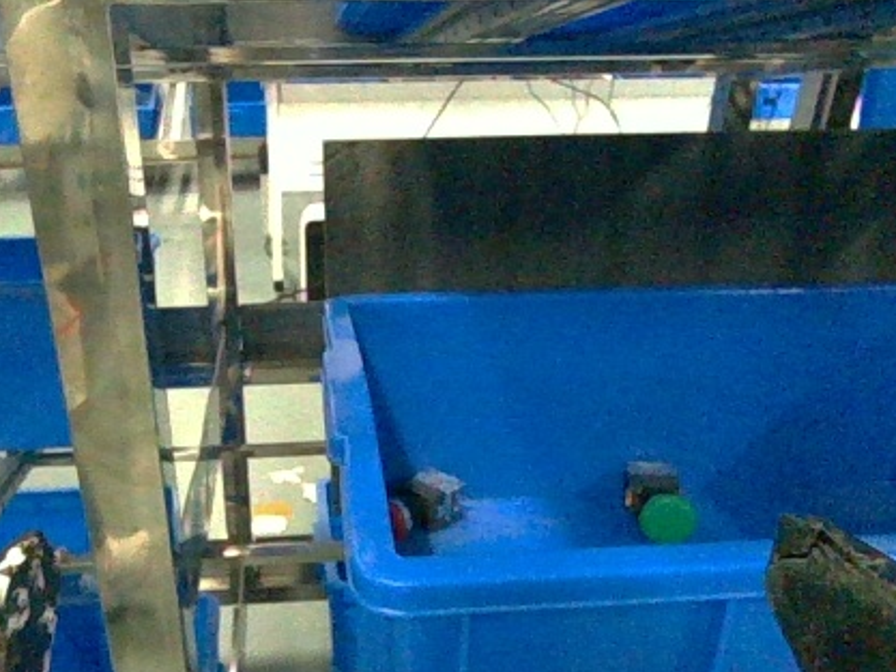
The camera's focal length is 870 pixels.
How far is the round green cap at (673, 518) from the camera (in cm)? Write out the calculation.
True size ≈ 3.8 cm
Edge pixels: (639, 518), (697, 518)
Size in the image = 697 - 639 = 58 px
Distance from the camera = focal length × true size / size in the image = 870 × 3.8 / 58 = 57.0 cm
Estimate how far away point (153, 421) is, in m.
0.362
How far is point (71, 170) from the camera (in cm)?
31.0
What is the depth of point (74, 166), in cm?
30.9
